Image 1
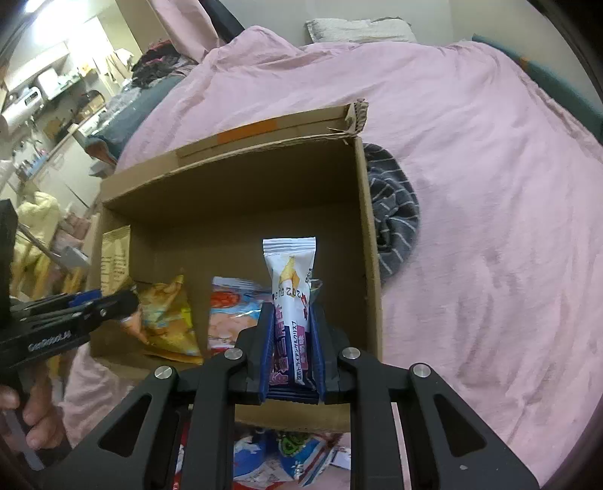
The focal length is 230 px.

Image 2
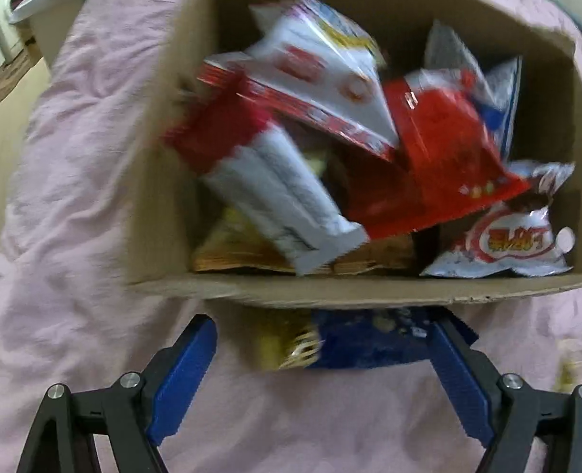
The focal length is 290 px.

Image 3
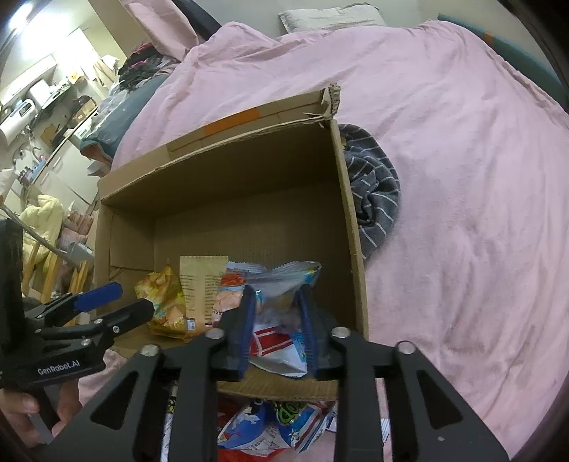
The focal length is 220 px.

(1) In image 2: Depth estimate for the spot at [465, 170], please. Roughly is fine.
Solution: roughly 12 cm
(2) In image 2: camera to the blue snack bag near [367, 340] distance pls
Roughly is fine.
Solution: roughly 12 cm
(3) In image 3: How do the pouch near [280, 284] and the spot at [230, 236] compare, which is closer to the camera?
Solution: the pouch near [280, 284]
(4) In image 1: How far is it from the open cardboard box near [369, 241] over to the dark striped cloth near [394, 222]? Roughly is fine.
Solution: roughly 11 cm
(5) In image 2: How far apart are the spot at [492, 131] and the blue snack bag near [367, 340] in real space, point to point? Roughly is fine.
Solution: roughly 16 cm
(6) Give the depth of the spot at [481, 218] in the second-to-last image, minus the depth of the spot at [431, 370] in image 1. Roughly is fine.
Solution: 8 cm
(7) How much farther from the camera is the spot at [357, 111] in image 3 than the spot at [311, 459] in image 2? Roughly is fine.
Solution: 21 cm
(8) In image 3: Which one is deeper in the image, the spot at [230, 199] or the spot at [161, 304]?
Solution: the spot at [230, 199]
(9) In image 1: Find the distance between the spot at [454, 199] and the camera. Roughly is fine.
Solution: roughly 24 cm
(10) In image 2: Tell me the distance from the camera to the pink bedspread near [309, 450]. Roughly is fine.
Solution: roughly 14 cm
